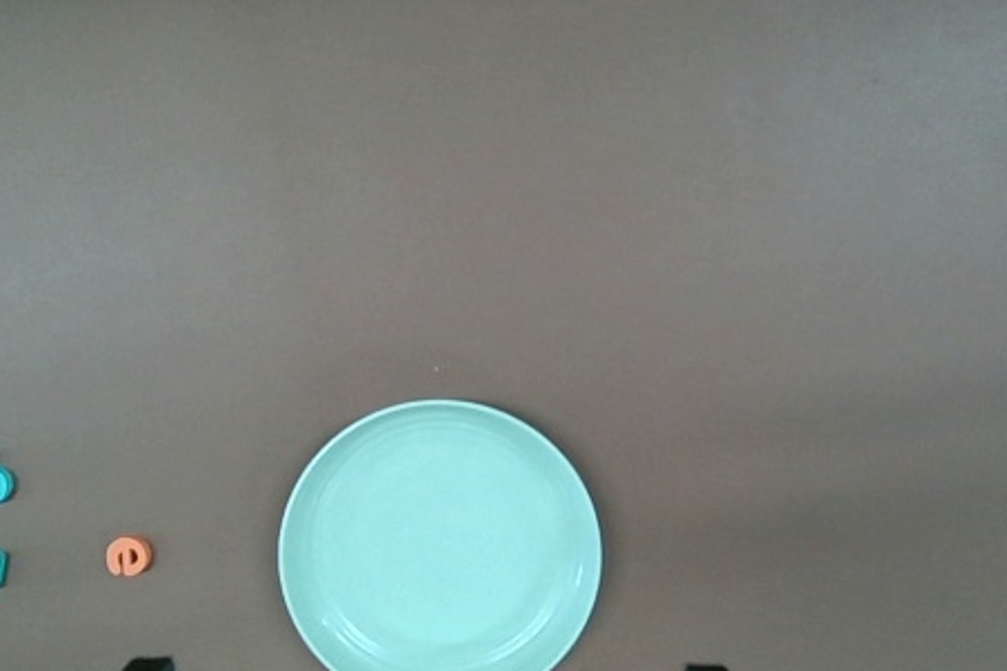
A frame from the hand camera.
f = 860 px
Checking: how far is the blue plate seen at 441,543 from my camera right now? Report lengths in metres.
Roughly 0.55 metres
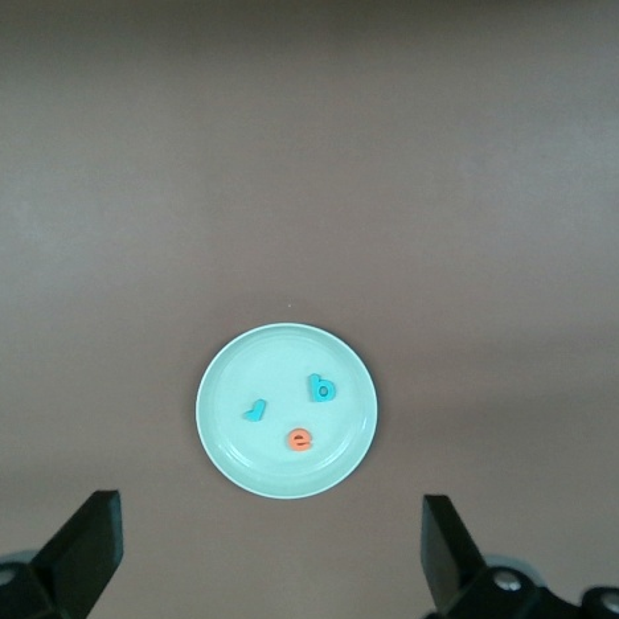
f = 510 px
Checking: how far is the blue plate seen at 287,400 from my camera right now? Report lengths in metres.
Roughly 0.58 metres
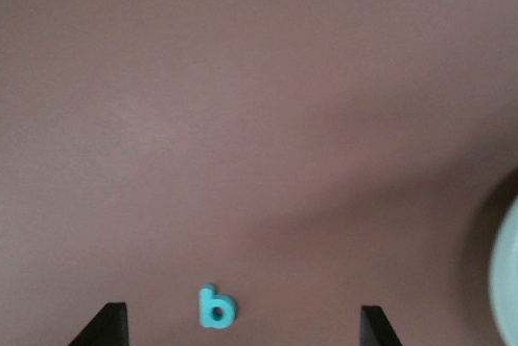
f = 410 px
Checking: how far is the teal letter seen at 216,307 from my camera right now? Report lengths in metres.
Roughly 0.31 metres
